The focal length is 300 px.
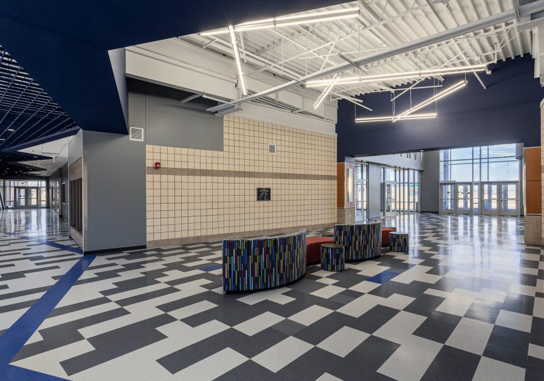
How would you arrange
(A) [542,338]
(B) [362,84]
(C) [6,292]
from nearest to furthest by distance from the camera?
1. (A) [542,338]
2. (C) [6,292]
3. (B) [362,84]

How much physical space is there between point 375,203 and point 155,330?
14769mm

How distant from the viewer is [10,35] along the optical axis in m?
2.74

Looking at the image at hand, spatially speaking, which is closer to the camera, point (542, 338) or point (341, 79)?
point (542, 338)

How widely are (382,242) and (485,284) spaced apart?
277cm

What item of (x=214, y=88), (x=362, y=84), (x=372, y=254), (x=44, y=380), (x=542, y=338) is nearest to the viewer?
(x=44, y=380)

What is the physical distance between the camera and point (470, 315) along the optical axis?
3480 millimetres

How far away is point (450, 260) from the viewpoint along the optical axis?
6.28m

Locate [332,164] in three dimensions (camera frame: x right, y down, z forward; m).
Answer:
(2.56, -1.08, 12.84)

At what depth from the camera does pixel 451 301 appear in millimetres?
3918

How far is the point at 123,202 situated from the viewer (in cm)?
720

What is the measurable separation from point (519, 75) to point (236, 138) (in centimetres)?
849

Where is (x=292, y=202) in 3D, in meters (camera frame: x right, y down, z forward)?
(0.76, 0.47, 11.20)

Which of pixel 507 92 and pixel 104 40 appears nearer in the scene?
pixel 104 40

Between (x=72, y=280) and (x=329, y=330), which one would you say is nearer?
(x=329, y=330)

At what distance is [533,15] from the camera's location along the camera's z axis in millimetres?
3877

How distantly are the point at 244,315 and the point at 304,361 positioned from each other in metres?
1.11

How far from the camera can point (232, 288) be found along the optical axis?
163 inches

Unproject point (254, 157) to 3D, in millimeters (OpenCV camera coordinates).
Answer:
(-611, -1125, 10055)

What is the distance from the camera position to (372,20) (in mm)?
6612

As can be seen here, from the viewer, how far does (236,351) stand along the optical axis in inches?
103

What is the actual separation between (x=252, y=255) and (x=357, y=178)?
1203 centimetres

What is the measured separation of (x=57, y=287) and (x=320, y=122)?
1044cm
